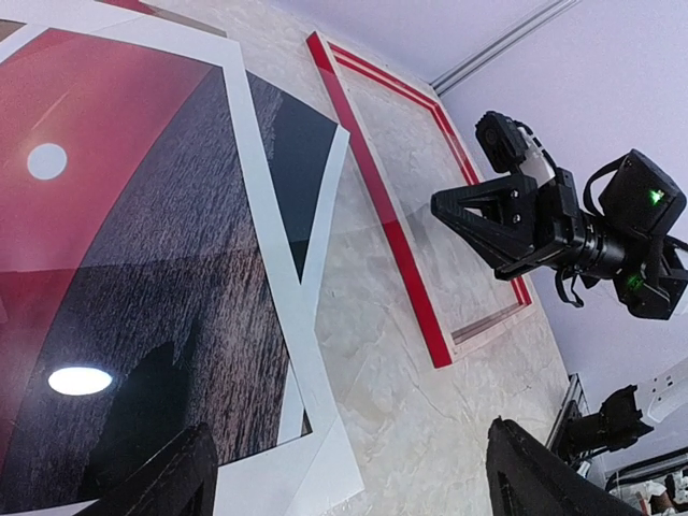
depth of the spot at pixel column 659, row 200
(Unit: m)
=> About 0.231 meters
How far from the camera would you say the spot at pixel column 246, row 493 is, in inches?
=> About 6.6 inches
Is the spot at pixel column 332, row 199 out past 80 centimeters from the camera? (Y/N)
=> N
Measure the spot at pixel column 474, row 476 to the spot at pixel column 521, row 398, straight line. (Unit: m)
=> About 0.182 meters
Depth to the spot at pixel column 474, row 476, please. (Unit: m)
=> About 0.312 meters
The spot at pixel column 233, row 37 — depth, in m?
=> About 0.342 meters
